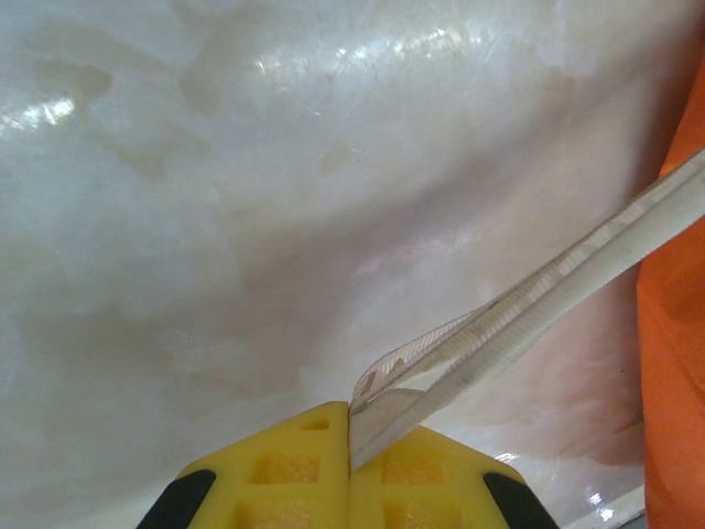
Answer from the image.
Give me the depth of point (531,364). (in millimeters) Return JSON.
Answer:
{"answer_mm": 152}
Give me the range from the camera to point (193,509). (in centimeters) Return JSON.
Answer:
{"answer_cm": 5.5}
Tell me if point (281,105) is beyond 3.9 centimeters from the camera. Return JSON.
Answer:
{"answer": true}
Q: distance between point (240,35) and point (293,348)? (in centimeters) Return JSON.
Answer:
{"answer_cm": 7.4}
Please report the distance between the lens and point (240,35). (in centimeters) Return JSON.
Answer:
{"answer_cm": 8.1}
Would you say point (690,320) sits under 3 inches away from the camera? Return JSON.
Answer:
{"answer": false}
